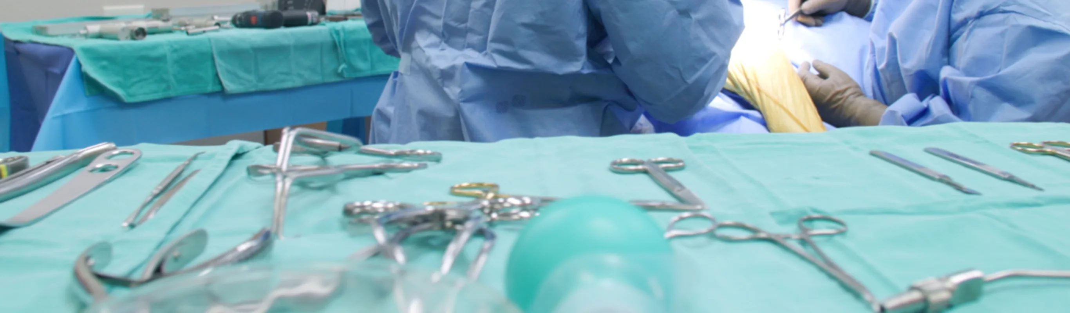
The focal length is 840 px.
Operator: how long is the tissue forceps located at (494, 187)
I need it in inches.
Robot: 7.6
Operator: need width of the tan surgical glove located at (839, 96)
I need it in inches.
Robot: 3.4
Operator: If you measured straight from the tissue forceps located at (494, 187) to the tan surgical glove located at (839, 96) with a ruler, what would you get (inches)?
Robot: 38.6
Operator: What's the minimum gripper opening that fits around the tweezers located at (158, 191) (inches)?
Robot: 0.6
